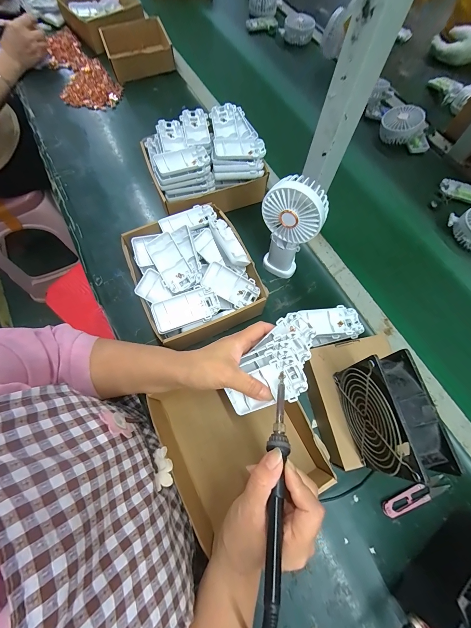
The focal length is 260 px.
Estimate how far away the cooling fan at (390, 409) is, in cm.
30.3
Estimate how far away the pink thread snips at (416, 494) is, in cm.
36.5
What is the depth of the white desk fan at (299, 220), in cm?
41.5
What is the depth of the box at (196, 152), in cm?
52.4
